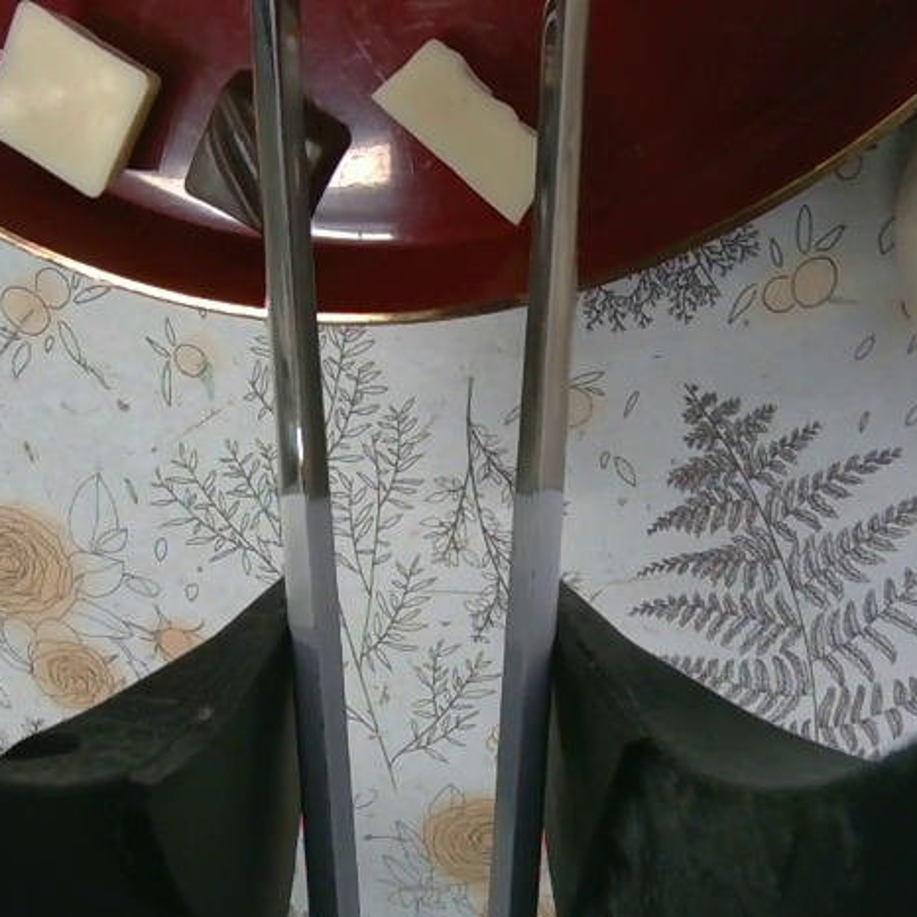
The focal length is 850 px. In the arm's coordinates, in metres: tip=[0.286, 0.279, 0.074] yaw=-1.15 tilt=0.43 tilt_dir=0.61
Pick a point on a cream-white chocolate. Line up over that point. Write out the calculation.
Cream-white chocolate: pixel (67, 93)
Going straight down, the gripper lands at: (450, 434)
Gap right in the image ~ -0.072 m
Gap up in the image ~ 0.079 m
Image right, in the arm's axes = (cos(yaw), sin(yaw)) = (cos(-1.15), sin(-1.15)) = (0.408, -0.913)
Image up, in the arm's axes = (-sin(yaw), cos(yaw)) = (0.913, 0.408)
Move = gap right * image right + gap up * image up = -0.072 * (0.408, -0.913) + 0.079 * (0.913, 0.408) = (0.043, 0.098) m
Goal = tip + move = (0.286, 0.279) + (0.043, 0.098) = (0.329, 0.377) m
Distance to move = sqrt(0.043**2 + 0.098**2) = 0.107 m
Lined up to begin with (within 0.02 m)? 0.107 >= 0.02, so no
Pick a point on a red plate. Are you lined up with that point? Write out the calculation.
Red plate: pixel (740, 89)
Going straight down, the gripper lands at: (450, 434)
Gap right in the image ~ 0.058 m
Gap up in the image ~ 0.078 m
Image right, in the arm's axes = (cos(yaw), sin(yaw)) = (cos(-1.15), sin(-1.15)) = (0.408, -0.913)
Image up, in the arm's axes = (-sin(yaw), cos(yaw)) = (0.913, 0.408)
Move = gap right * image right + gap up * image up = 0.058 * (0.408, -0.913) + 0.078 * (0.913, 0.408) = (0.095, -0.021) m
Goal = tip + move = (0.286, 0.279) + (0.095, -0.021) = (0.381, 0.258) m
Distance to move = sqrt(0.095**2 + (-0.021)**2) = 0.097 m
Lined up (within 0.02 m)? 0.097 >= 0.02, so no
